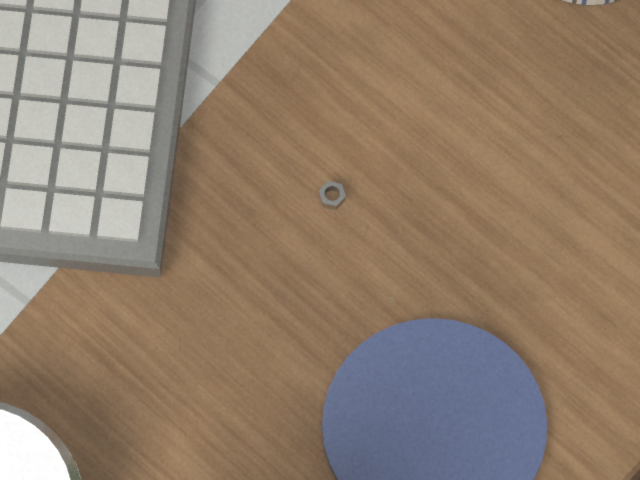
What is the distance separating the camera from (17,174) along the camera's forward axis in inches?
44.53

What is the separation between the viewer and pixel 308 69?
116.7cm

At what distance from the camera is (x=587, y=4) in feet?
3.847

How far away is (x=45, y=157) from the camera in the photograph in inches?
44.63

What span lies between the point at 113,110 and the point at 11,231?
0.064 m

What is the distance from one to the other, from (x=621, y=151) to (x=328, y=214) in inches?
4.76

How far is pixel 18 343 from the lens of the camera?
44.31 inches

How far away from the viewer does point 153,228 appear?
1.127 metres

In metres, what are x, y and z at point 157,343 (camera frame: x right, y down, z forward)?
(-0.064, 0.041, 1.126)

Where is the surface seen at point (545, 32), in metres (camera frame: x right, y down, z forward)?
(0.092, -0.085, 1.174)

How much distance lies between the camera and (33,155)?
1134 mm

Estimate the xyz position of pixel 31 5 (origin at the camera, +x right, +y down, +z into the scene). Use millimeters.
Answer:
(-116, -95, 1160)

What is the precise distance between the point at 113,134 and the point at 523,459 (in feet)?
0.676

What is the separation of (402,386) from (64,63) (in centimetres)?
18.8

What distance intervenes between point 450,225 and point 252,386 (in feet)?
0.338

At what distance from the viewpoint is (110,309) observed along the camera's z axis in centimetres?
113.1

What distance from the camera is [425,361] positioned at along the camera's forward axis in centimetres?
112.0
